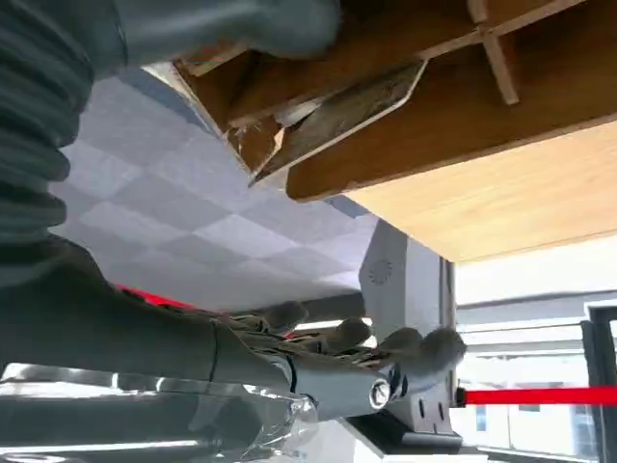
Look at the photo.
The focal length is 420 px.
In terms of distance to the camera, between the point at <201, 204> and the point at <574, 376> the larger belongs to the point at <574, 376>.
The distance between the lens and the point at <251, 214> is 2.4 m.
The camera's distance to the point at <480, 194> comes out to 0.4 m.
